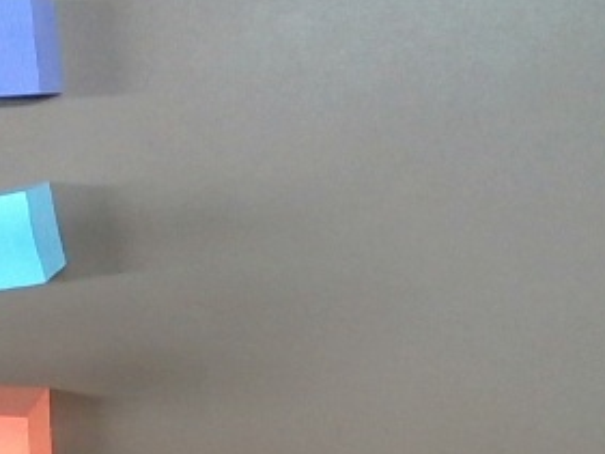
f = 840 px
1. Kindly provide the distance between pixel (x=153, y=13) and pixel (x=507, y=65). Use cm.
23.0 centimetres
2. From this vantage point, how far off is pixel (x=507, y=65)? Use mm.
570 millimetres
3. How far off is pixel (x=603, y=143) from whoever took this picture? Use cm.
58.1 centimetres
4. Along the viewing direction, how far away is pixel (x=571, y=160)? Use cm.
58.2 centimetres
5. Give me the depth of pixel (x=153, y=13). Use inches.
21.8 inches
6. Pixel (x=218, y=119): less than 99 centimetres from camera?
yes
